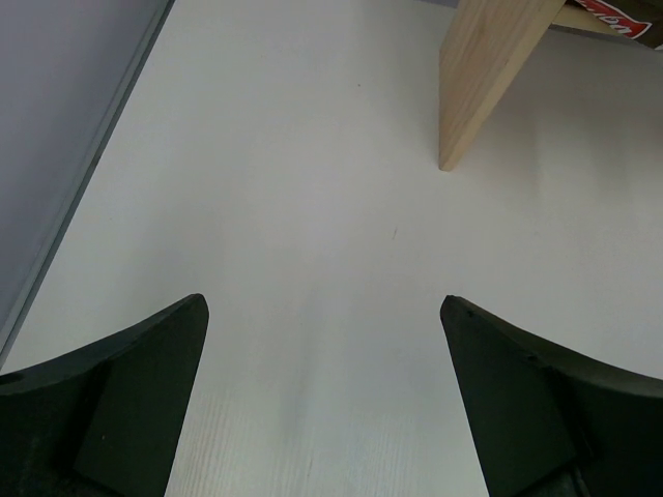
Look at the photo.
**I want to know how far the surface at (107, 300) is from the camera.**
0.383 metres

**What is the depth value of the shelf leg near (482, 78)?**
0.383 metres

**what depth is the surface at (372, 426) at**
0.367 metres

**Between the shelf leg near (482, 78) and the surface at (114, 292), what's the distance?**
0.409 metres

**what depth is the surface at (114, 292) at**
0.387 metres

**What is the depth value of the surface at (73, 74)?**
0.424 metres

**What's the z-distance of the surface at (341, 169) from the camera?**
0.465 metres

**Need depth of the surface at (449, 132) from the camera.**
0.463 metres

